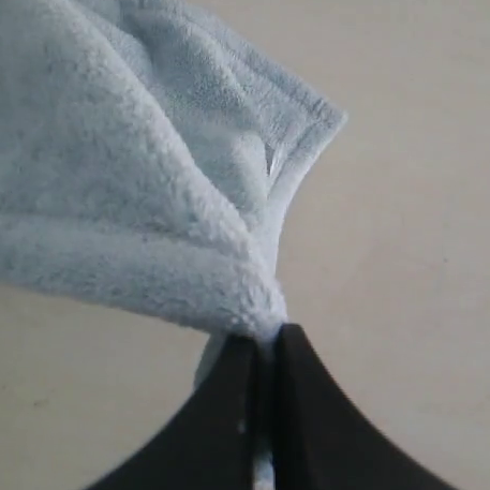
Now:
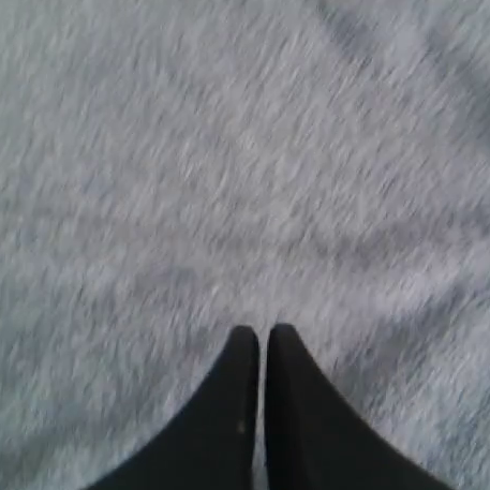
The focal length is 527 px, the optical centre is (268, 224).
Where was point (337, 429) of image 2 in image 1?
on the gripper
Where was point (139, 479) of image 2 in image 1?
on the gripper
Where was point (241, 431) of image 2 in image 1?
on the gripper
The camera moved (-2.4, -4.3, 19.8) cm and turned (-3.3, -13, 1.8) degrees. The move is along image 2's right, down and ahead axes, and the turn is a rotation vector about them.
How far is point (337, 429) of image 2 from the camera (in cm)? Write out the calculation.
Match in image 1: it moves with the camera, so can't triangulate
Estimated depth ≈ 7.7 cm
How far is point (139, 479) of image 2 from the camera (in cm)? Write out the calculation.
Match in image 1: it moves with the camera, so can't triangulate
Estimated depth ≈ 6.2 cm
